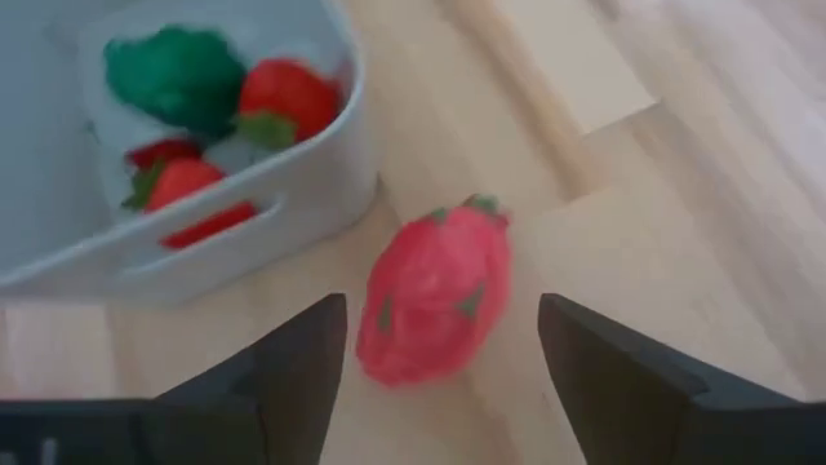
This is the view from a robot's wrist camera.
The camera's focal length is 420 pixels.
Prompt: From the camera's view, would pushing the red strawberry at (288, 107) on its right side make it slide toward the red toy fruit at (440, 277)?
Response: no

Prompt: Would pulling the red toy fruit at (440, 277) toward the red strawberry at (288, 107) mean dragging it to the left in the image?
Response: yes

